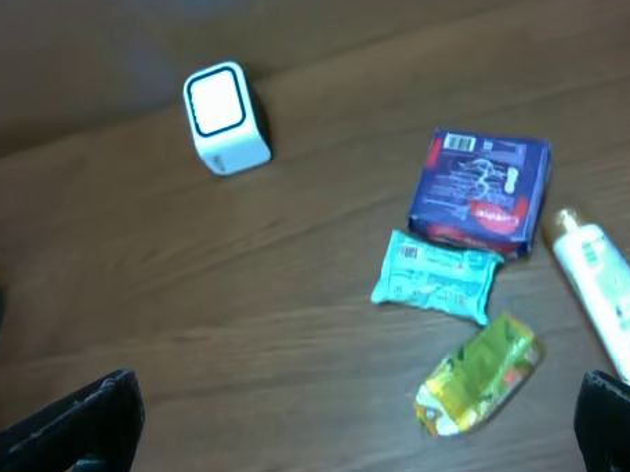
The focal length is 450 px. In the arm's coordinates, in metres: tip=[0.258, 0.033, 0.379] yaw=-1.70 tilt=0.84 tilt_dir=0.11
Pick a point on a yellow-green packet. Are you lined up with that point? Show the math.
Yellow-green packet: pixel (478, 377)
Spot straight below the gripper: (452, 404)
Gap right in the image ≈ 0.026 m
Gap up in the image ≈ 0.025 m
Image right, in the arm's axes = (cos(yaw), sin(yaw)) = (cos(-1.70), sin(-1.70)) = (-0.129, -0.992)
Image up, in the arm's axes = (-sin(yaw), cos(yaw)) = (0.992, -0.129)
Move = gap right × image right + gap up × image up = 0.026 × (-0.129, -0.992) + 0.025 × (0.992, -0.129) = (0.021, -0.029) m
Target = tip + move = (0.258, 0.033) + (0.021, -0.029) = (0.279, 0.004) m
Distance to move = √(0.021² + (-0.029)²) = 0.036 m
Lined up (within 0.02 m)? 0.036 ≥ 0.02, so no
